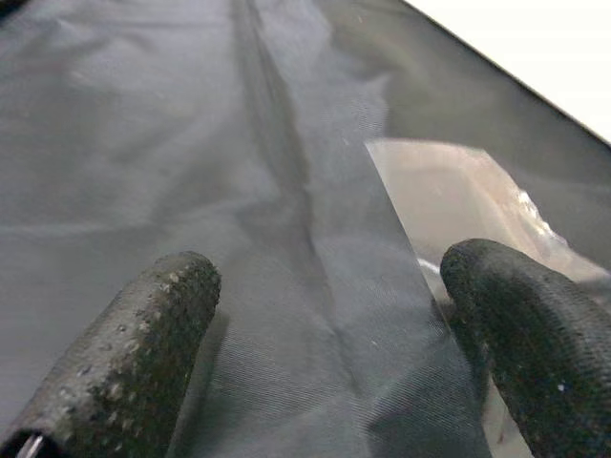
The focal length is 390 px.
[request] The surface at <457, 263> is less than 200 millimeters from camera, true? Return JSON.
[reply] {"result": true}
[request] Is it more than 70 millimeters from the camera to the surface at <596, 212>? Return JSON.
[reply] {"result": true}
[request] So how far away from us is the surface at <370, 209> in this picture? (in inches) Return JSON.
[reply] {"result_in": 6.1}
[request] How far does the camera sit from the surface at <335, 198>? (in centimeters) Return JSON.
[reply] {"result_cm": 15.9}
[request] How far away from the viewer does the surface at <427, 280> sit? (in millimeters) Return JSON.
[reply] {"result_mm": 130}
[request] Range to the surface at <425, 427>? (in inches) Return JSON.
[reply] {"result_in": 3.8}
